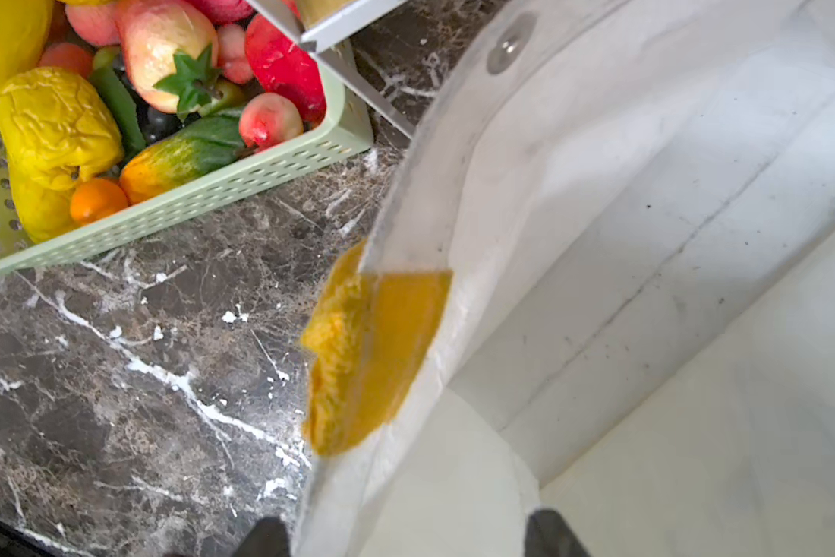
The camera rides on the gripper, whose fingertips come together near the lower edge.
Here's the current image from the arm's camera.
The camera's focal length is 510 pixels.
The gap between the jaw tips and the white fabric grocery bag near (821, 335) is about 24 cm.
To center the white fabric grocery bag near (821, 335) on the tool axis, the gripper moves 19 cm to the right and 5 cm down.
